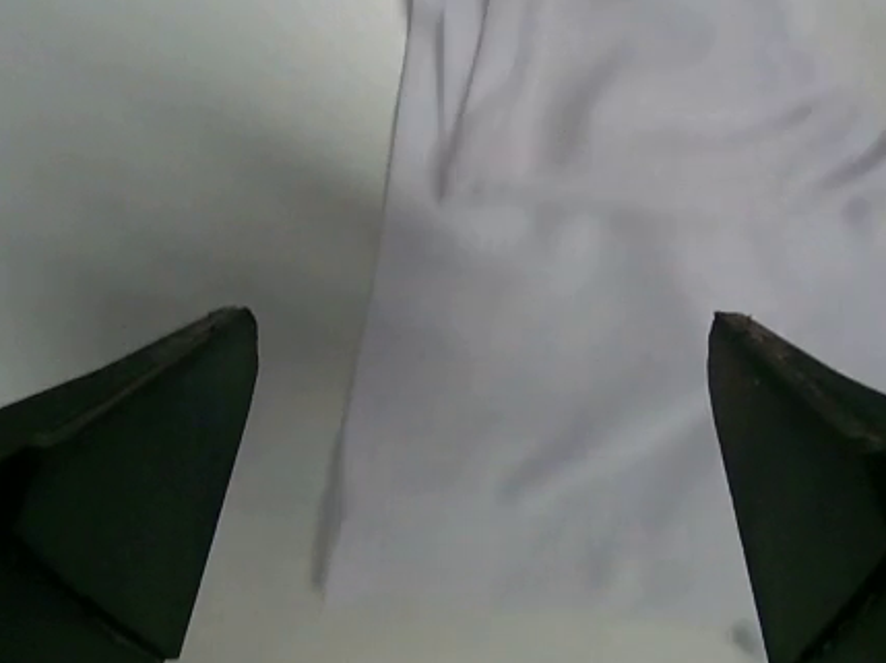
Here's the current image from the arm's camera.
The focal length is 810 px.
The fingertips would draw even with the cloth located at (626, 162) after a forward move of 10.9 cm.
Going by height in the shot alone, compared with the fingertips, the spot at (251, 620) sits lower.
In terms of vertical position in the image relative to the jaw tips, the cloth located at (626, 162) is further up.
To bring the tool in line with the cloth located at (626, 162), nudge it right.
